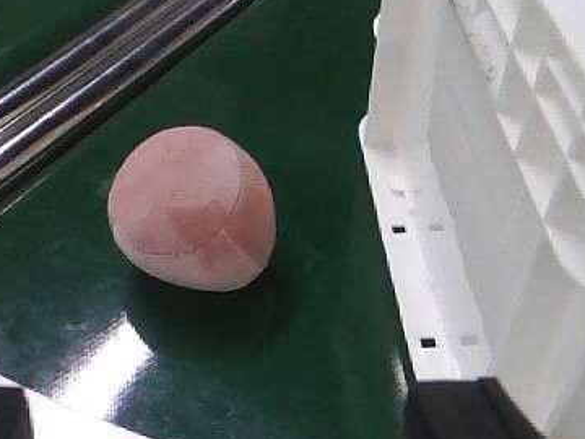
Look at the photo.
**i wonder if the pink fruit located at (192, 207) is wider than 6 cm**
Yes.

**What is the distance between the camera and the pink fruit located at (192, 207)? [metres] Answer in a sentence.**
The pink fruit located at (192, 207) is at a depth of 0.386 m.

